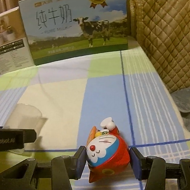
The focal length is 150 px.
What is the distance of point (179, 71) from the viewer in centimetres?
52.7

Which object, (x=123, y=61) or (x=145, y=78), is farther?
(x=123, y=61)

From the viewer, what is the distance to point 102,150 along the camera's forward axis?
0.394 feet

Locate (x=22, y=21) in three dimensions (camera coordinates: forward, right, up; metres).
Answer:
(0.351, -0.197, 0.202)

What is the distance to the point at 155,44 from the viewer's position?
478 millimetres

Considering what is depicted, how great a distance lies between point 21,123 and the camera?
0.689 feet

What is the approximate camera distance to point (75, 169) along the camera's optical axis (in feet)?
0.294

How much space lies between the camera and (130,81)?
29.8 cm

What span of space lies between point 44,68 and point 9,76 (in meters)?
0.116

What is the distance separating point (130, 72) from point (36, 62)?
0.269 metres

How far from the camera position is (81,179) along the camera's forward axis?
0.523ft

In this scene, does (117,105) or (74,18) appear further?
(74,18)

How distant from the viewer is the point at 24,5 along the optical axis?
0.323 m

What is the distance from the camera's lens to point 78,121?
9.23 inches

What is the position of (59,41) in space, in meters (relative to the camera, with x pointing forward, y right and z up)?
(0.396, -0.096, 0.145)

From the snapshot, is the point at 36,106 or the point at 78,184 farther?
the point at 36,106

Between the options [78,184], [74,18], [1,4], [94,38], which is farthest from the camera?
[1,4]

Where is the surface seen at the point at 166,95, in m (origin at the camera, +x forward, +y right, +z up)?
(0.251, 0.124, 0.000)

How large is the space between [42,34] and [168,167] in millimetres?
409

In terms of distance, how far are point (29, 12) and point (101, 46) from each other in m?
0.221

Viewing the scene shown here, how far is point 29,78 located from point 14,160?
0.231 meters

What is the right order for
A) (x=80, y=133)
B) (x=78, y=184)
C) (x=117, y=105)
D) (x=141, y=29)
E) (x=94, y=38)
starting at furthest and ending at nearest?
(x=141, y=29), (x=94, y=38), (x=117, y=105), (x=80, y=133), (x=78, y=184)
